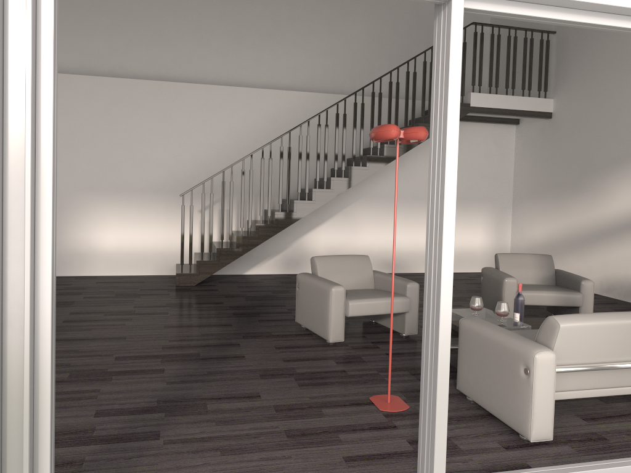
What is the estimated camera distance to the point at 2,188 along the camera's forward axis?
1.84 metres

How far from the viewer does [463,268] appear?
9.81 metres

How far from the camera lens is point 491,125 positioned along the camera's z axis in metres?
9.81

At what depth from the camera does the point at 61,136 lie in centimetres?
808

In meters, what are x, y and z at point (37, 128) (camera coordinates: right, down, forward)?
(-0.95, -0.30, 1.87)

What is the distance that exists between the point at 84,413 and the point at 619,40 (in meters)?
7.98

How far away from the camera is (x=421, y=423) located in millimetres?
2423

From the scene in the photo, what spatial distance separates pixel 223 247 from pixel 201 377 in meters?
3.93

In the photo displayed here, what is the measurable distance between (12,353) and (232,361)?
2.57m

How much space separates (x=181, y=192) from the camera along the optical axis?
8.54 m

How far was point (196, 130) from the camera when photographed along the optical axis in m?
8.55

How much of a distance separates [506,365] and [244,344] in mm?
2401

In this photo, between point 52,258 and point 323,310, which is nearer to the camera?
point 52,258

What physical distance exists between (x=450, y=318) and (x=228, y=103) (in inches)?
276

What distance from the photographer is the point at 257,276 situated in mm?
8694

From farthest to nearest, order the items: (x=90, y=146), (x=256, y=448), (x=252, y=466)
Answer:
(x=90, y=146) > (x=256, y=448) > (x=252, y=466)

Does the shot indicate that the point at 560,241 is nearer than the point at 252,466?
No

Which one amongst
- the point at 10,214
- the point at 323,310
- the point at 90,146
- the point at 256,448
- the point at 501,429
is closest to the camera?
the point at 10,214

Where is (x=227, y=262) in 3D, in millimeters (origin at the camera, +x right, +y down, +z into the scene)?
(-1259, 665, 7777)

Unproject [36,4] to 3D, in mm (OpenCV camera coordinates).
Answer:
(-947, -714, 1850)

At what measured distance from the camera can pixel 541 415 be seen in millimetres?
2976

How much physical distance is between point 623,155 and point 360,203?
3.95m
